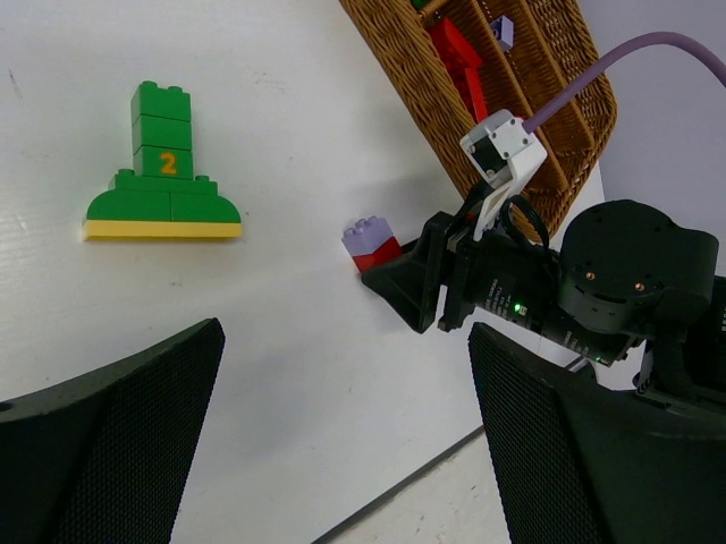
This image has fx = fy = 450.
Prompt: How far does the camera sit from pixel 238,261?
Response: 34.2 centimetres

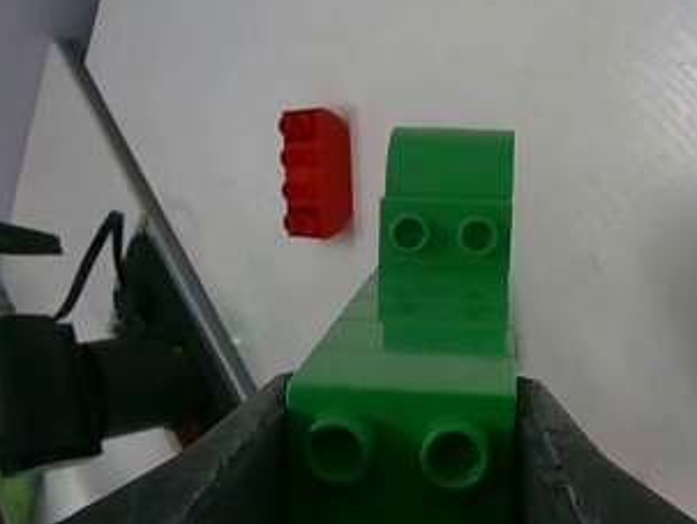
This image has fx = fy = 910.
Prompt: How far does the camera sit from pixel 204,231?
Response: 58.2 centimetres

